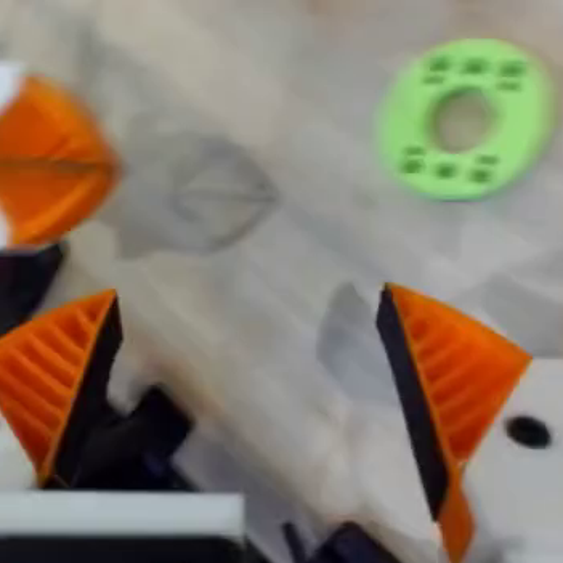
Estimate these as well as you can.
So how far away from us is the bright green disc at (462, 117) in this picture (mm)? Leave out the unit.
340

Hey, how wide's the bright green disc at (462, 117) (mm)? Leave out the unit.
87

